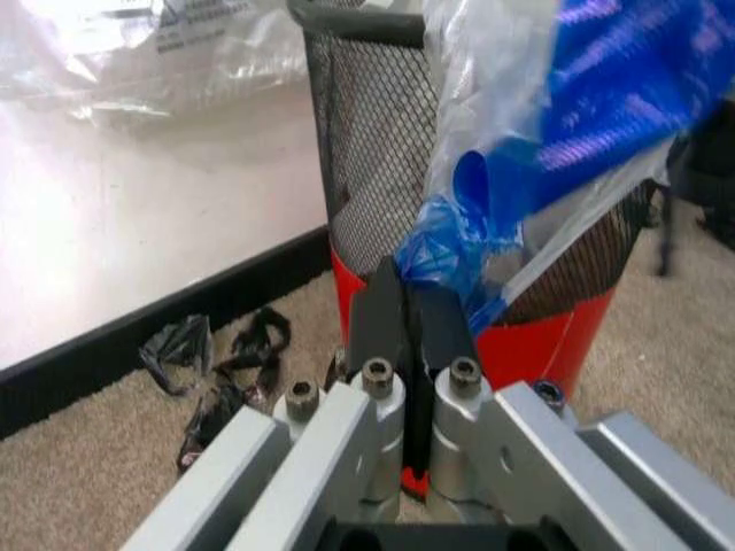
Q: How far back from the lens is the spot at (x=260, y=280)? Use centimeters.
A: The depth is 41.6 cm.
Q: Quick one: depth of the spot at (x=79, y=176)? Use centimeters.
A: About 29.0 cm.
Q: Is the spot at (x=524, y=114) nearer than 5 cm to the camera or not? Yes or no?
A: no
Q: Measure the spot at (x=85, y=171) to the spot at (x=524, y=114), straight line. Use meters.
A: Roughly 0.327 m in a straight line.
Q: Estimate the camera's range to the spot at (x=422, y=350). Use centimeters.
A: About 9.6 cm from the camera.
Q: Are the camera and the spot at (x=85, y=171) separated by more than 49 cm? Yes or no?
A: no
